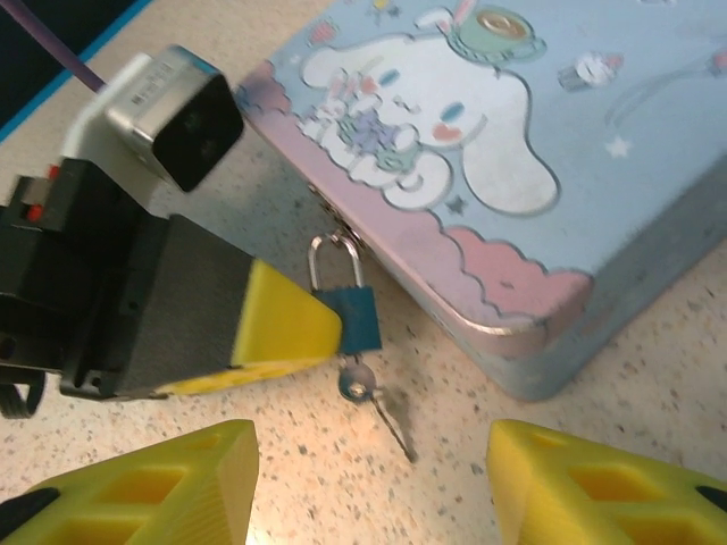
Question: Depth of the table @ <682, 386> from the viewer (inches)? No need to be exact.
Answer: About 6 in.

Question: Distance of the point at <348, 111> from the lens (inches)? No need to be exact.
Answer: Maybe 6 in.

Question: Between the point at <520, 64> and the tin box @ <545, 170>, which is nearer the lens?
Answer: The tin box @ <545, 170> is closer.

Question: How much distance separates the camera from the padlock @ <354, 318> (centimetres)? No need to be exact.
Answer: It's roughly 16 cm from the lens.

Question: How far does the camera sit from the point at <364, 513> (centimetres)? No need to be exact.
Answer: It's about 16 cm away.

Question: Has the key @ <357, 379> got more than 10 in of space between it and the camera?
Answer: no

